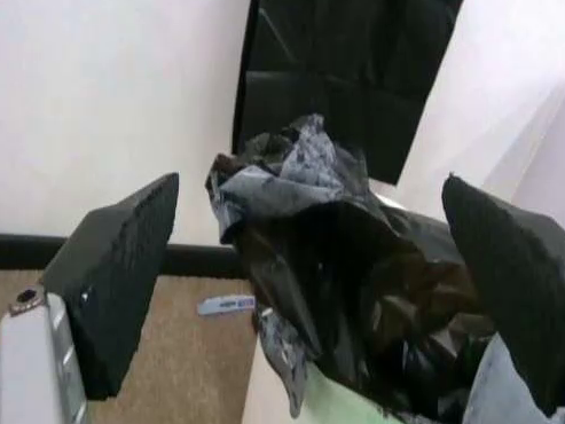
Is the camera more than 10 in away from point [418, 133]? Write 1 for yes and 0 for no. 1
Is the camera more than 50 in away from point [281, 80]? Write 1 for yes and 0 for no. 0
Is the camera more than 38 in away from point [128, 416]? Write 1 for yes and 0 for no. 0
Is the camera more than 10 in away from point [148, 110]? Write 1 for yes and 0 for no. 1
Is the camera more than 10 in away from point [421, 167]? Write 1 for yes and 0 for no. 1
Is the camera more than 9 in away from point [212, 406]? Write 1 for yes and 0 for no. 1
